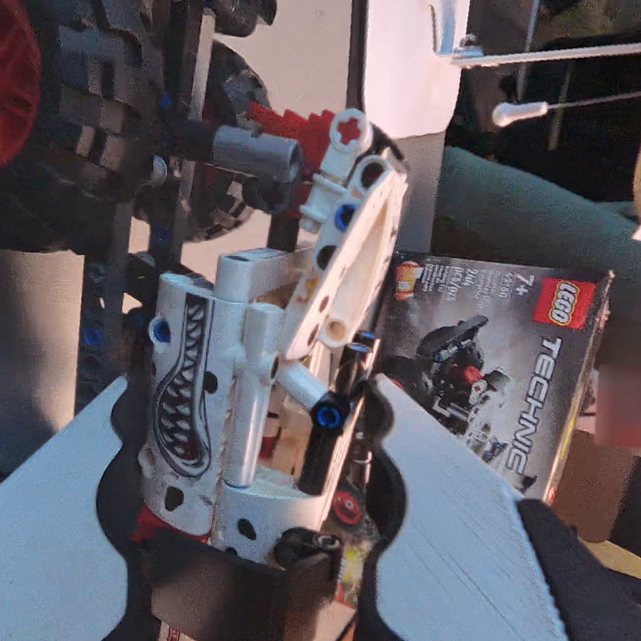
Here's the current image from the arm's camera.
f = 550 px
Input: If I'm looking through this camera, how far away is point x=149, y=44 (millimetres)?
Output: around 112 mm
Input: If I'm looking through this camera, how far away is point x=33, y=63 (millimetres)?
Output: around 103 mm
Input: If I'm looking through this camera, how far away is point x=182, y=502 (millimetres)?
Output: around 122 mm
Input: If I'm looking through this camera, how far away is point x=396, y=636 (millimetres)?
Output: around 64 mm
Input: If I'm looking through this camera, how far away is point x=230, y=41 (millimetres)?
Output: around 237 mm
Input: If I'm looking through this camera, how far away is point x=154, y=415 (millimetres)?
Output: around 123 mm
